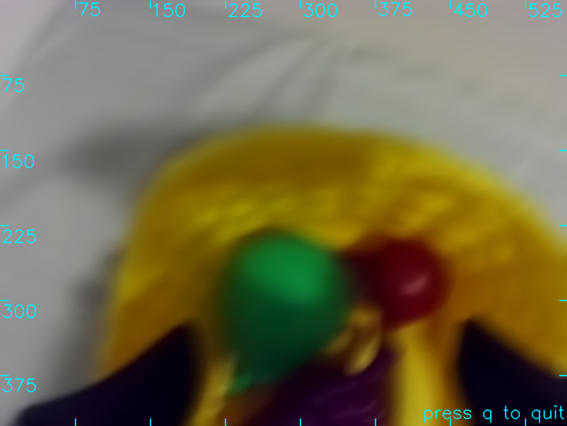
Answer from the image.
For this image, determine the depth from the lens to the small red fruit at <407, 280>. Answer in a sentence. It's about 22.4 centimeters away.
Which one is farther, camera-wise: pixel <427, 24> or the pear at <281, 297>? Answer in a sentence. Pixel <427, 24> lies farther out.
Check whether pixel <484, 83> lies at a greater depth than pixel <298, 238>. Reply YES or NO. YES.
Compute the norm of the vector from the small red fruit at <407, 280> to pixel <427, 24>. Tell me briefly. Estimated: 20.9 centimeters.
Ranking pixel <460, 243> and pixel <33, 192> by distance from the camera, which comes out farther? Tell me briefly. Pixel <33, 192>, by depth.
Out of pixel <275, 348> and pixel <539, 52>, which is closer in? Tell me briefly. Pixel <275, 348>, I think.
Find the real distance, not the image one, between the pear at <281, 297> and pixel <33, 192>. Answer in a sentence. It comes to 24.0 centimeters.
